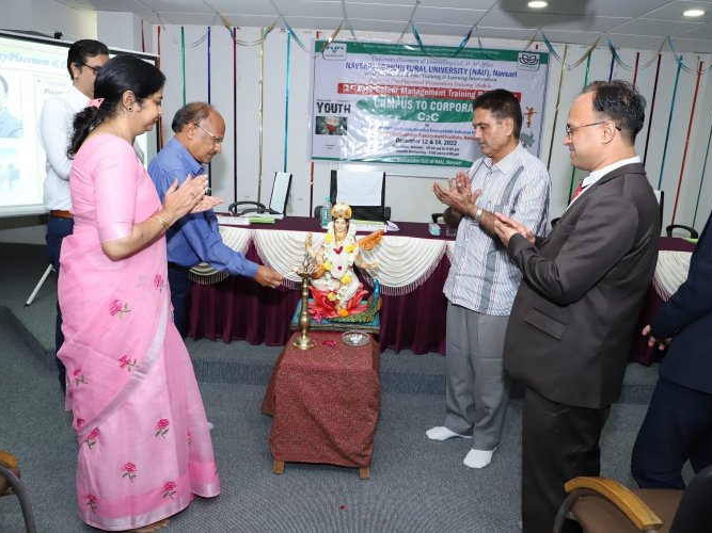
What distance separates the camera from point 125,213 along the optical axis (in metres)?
1.40

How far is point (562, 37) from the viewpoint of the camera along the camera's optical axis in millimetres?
4858

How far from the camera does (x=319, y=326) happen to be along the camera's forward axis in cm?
223

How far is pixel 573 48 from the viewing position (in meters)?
5.08

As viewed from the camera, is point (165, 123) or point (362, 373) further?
point (165, 123)

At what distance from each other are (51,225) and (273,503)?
1.54 metres

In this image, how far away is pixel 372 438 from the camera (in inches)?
81.1

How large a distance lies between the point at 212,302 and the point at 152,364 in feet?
5.28

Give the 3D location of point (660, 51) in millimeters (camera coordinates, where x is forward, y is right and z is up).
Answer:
(5119, 2926, 2070)

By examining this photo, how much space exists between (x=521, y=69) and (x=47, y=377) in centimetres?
466

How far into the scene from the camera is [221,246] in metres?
2.06

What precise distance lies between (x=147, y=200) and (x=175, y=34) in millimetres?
4230

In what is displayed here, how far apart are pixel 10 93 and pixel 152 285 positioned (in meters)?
2.79

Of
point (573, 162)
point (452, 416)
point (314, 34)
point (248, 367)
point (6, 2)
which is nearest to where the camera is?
point (573, 162)

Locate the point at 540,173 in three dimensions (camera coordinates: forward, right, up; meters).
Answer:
(2.02, 0.70, 0.36)

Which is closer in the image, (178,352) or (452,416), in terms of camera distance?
(178,352)

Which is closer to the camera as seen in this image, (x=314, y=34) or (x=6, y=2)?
(x=6, y=2)

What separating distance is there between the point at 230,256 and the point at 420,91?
3.61m

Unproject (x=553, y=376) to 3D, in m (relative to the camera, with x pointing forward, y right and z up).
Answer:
(1.44, 0.54, -0.30)

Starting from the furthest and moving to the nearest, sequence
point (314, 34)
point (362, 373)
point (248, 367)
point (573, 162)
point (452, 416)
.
point (314, 34) → point (248, 367) → point (452, 416) → point (362, 373) → point (573, 162)

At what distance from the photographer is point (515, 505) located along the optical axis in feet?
6.52

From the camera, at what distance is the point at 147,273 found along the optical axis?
1.56m

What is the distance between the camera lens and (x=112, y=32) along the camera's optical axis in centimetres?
467
